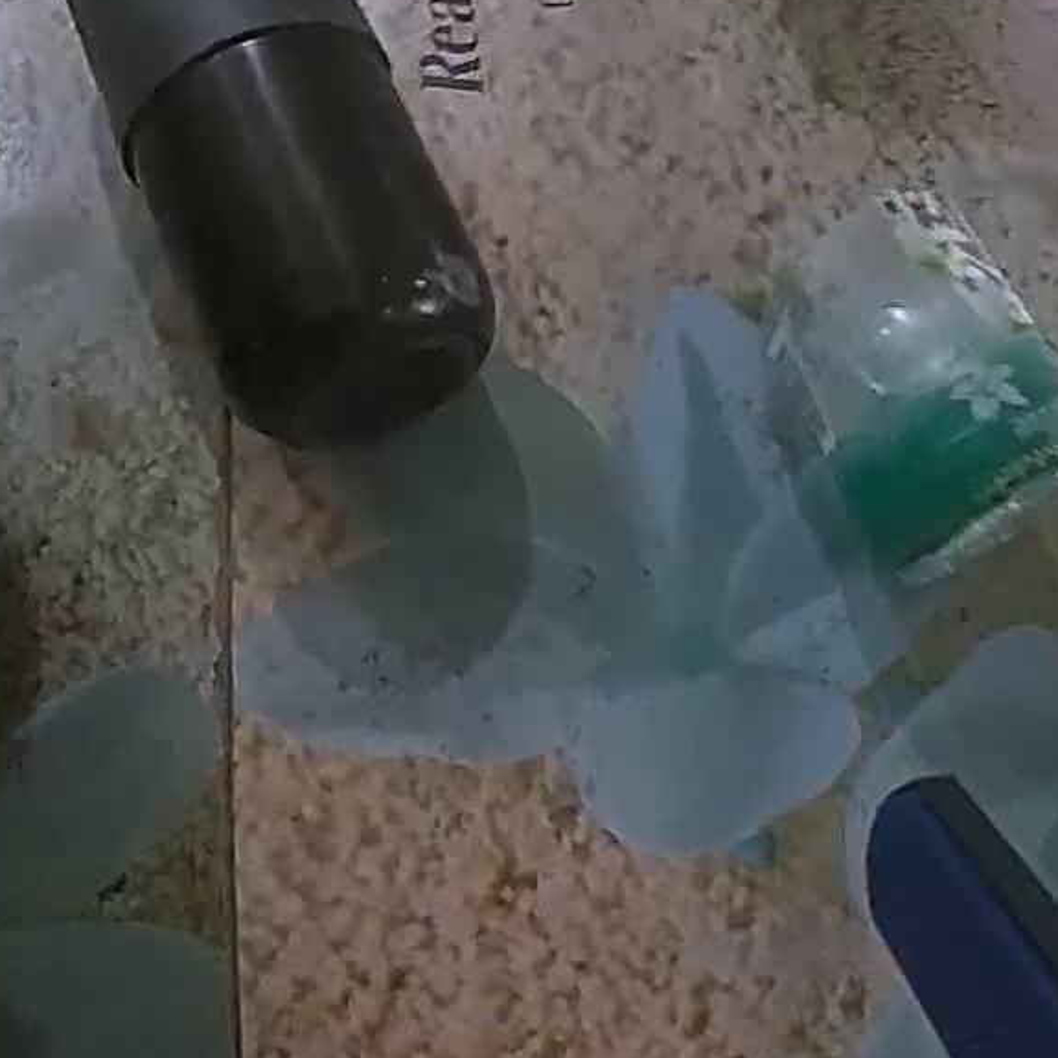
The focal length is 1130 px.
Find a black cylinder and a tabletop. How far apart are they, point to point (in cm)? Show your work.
Black cylinder: pixel (273, 149), depth ≈ 24.7 cm
Tabletop: pixel (576, 977), depth ≈ 23.6 cm
Gap in the image plane ≈ 20.0 cm
Depth gap = 24.7 - 23.6 = 1.1 cm
Straight-line distance = sqrt(gap in the image plane^2 + depth gap^2) = sqrt(20.0^2 + 1.1^2) = 20.0 cm
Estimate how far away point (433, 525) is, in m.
0.28
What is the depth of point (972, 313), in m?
0.23
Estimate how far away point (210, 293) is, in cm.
25.4
